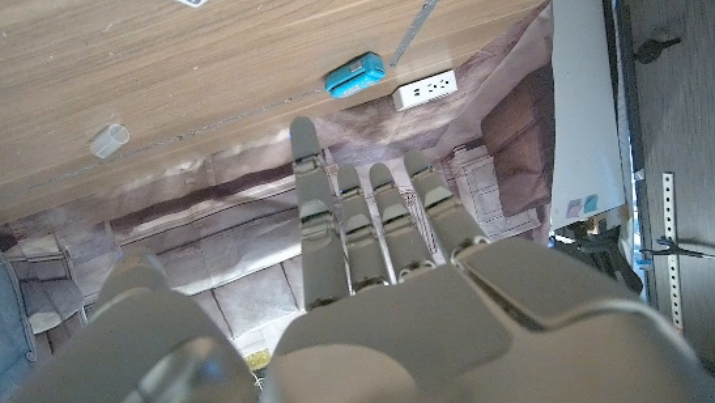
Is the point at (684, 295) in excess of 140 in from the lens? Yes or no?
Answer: no
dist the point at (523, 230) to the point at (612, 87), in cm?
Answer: 126.1 cm
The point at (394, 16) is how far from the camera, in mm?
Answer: 319 mm
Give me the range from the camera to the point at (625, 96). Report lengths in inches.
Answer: 60.1 in
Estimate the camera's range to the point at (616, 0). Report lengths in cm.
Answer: 148.5 cm
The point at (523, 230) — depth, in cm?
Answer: 84.1 cm
